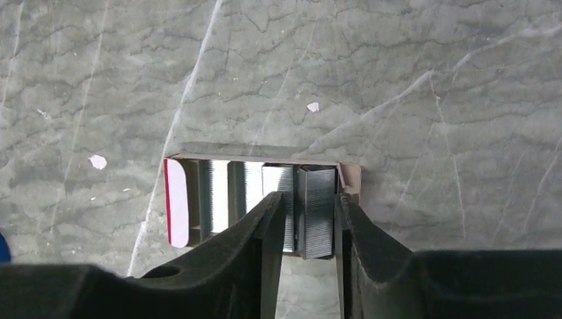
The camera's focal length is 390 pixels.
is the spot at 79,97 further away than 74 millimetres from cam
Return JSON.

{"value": true}

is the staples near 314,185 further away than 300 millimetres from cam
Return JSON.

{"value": false}

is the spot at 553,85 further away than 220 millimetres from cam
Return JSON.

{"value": false}

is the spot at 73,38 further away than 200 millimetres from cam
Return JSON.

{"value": false}

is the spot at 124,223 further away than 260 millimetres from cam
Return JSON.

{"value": false}

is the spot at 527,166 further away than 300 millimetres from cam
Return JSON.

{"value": false}

